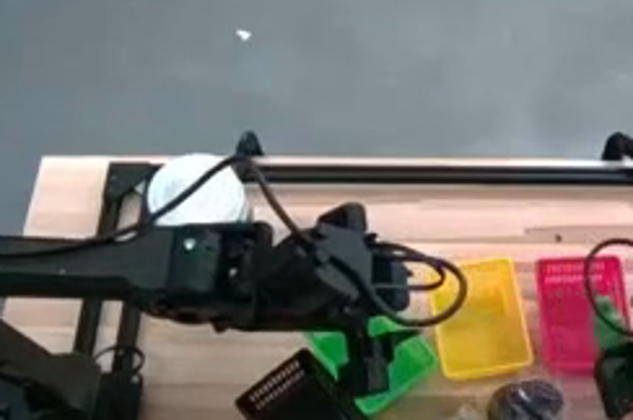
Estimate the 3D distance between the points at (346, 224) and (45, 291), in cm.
26.2
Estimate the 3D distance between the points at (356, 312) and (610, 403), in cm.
26.5
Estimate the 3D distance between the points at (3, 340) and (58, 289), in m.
0.199
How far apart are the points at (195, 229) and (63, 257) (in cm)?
10.4
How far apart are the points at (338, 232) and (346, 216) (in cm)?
11.5
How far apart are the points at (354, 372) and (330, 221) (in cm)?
14.5
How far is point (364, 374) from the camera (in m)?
0.749
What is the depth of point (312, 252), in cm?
63.5
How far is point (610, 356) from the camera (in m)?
0.808
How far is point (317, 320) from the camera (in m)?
0.724
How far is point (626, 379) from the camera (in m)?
0.799
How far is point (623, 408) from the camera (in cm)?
79.6
